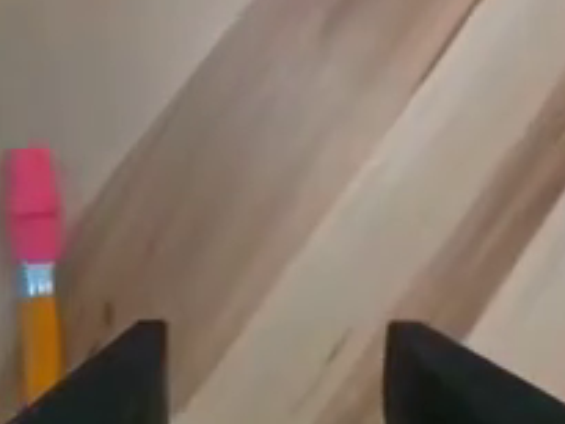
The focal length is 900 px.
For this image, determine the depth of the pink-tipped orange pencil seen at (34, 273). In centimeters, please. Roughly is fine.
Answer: 19 centimeters
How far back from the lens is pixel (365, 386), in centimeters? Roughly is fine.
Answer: 20 centimeters
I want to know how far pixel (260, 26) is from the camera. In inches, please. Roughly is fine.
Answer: 8 inches
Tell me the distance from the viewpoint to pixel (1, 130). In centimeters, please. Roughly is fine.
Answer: 19 centimeters
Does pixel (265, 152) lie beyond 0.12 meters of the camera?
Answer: Yes
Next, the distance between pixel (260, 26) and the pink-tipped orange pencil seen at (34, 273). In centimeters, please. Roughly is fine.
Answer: 8 centimeters
